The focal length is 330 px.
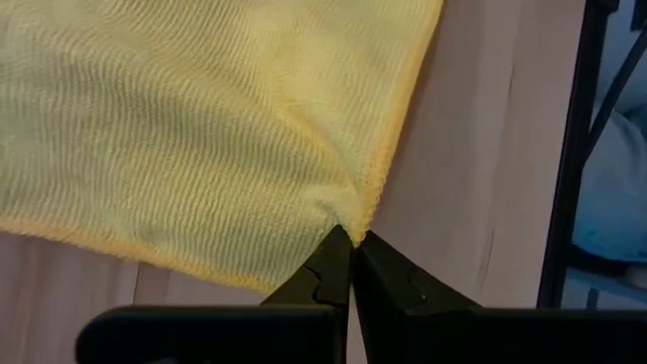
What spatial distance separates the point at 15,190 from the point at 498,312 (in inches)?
5.72

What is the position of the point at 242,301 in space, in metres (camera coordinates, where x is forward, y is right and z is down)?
(0.138, -0.036, 0.049)

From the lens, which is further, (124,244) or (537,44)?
(537,44)

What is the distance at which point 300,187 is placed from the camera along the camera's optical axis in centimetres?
13.1

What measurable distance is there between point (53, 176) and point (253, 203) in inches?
2.73

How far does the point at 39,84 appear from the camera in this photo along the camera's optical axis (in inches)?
4.30

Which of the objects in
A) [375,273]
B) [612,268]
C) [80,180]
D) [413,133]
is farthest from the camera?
[612,268]

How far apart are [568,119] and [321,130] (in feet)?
0.557

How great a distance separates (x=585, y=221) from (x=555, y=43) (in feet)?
0.381

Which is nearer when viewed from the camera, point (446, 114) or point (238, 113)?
point (238, 113)

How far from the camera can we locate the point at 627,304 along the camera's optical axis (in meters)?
0.234

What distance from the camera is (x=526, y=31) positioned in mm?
188

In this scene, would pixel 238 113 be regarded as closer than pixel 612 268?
Yes

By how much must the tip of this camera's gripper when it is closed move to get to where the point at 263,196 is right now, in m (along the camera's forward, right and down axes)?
(0.019, -0.035, -0.015)

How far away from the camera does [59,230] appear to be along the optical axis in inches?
4.47

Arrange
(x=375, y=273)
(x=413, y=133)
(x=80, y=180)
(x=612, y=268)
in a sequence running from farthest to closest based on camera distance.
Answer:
1. (x=612, y=268)
2. (x=413, y=133)
3. (x=80, y=180)
4. (x=375, y=273)

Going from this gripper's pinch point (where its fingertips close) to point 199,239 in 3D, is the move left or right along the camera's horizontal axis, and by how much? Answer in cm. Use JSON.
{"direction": "left", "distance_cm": 5.8}

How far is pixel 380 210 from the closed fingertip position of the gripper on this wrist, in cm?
5.6

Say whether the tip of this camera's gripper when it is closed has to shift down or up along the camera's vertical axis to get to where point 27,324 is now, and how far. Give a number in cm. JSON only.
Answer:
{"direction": "down", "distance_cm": 3.1}

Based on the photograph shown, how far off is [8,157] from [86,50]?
0.146ft

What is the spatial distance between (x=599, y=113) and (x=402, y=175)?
6.03 inches

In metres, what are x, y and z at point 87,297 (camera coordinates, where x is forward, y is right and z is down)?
(0.122, -0.090, 0.042)

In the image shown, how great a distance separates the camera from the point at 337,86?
13.7 centimetres

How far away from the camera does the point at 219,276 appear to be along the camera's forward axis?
127 mm

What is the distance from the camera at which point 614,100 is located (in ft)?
0.704

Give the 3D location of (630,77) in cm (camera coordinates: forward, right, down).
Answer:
(21.8, 20.4, -7.2)

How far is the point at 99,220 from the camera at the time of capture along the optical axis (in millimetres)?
118
